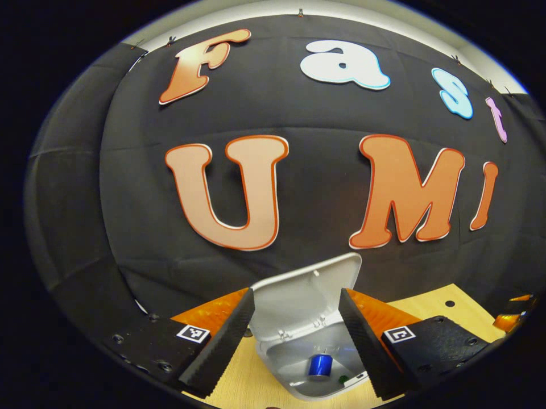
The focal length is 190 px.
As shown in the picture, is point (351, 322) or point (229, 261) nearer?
point (351, 322)

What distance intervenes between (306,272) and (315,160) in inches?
10.86

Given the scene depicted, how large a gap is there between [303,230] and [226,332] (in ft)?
1.25

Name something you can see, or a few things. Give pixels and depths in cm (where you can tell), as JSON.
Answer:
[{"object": "raised lid", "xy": [302, 295], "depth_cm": 24.5}, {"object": "bin", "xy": [305, 363]}]

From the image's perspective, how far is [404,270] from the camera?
46.6 cm

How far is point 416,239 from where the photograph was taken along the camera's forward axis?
16.50 inches

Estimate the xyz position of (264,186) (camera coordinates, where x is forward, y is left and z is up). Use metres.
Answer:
(0.409, 0.020, 0.047)

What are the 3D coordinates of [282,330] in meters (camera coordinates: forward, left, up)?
(0.263, -0.010, -0.264)

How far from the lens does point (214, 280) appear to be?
554 mm

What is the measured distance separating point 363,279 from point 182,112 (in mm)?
780

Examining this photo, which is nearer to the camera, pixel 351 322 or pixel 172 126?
pixel 351 322

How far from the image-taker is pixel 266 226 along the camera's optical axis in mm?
444

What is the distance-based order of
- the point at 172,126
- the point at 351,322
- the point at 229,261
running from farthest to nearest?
the point at 229,261
the point at 172,126
the point at 351,322

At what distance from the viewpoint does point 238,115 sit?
1.240ft

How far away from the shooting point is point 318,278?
0.24 meters

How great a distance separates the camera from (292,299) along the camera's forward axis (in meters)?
0.24

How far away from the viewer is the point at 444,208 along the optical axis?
14.62 inches
